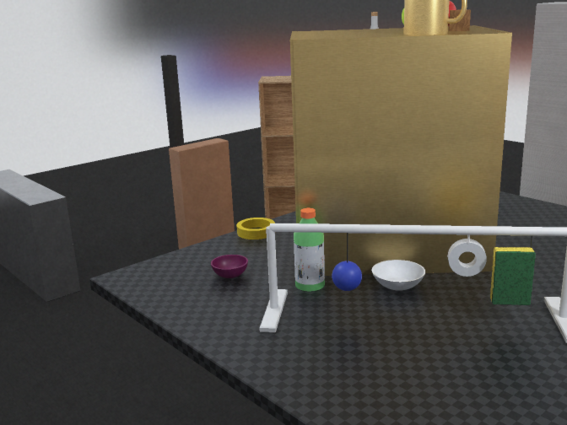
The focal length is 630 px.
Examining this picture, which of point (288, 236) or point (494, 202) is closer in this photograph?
point (494, 202)

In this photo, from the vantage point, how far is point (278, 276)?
4.616 feet

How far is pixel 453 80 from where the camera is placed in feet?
4.104

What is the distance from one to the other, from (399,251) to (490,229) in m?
0.284

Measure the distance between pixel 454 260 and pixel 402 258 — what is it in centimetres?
22.9

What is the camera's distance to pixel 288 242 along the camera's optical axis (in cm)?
159.4

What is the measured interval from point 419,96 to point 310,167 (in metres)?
0.264

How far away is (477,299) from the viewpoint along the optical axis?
49.72 inches

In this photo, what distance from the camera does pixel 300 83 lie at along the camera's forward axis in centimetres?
126.2

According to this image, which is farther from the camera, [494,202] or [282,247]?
[282,247]

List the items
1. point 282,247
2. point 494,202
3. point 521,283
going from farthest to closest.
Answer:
point 282,247 > point 494,202 > point 521,283

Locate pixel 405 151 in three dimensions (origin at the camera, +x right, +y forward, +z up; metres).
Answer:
(0.252, 1.301, 0.127)

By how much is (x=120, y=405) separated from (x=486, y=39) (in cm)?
187.4

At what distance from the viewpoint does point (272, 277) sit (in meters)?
1.215

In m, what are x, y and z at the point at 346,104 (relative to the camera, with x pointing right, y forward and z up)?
(0.127, 1.273, 0.217)

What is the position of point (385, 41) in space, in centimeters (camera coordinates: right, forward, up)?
(19.9, 123.0, 33.4)

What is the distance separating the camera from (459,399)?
0.961 metres

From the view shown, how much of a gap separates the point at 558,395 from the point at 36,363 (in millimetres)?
2299

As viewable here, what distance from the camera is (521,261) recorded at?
111.6 centimetres

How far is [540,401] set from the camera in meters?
0.946

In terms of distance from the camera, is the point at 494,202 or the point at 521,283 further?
the point at 494,202

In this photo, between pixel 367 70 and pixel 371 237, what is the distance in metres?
0.357

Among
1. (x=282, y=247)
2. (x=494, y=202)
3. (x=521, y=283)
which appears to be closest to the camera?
(x=521, y=283)
